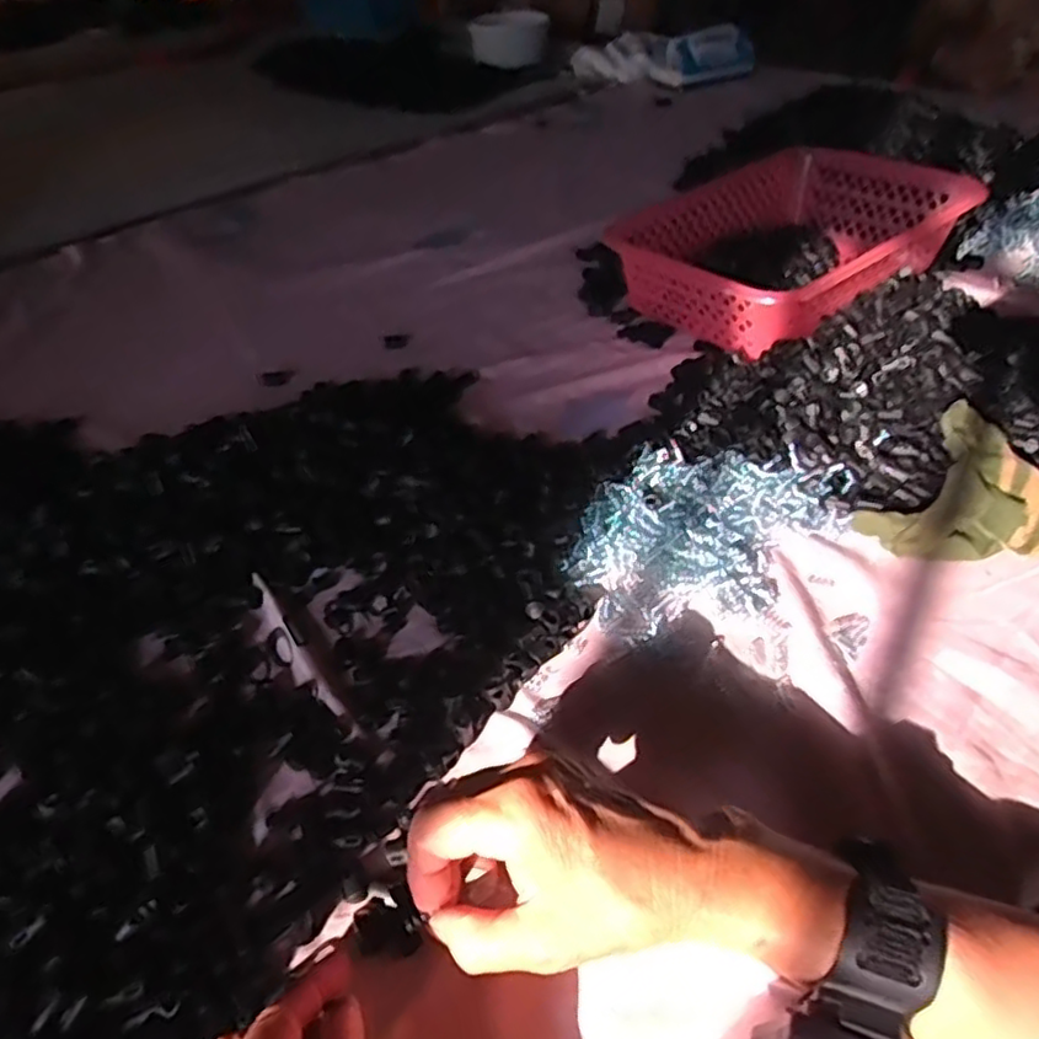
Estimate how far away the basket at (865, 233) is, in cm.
74.5
